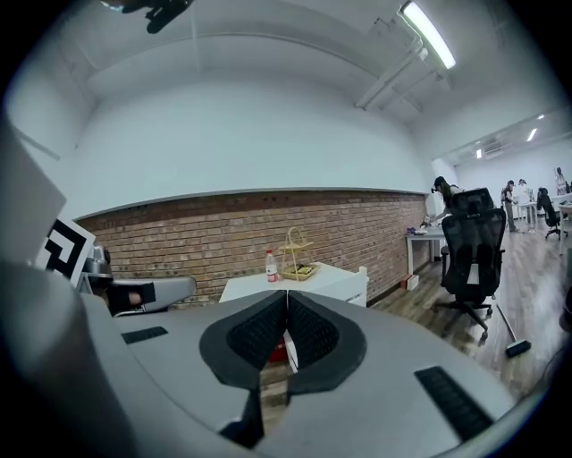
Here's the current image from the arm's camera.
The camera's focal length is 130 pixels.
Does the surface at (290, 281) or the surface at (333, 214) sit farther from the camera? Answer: surface at (333, 214)
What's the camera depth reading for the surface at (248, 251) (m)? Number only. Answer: 1.08
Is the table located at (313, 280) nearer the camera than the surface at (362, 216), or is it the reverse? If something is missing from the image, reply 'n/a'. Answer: table located at (313, 280)
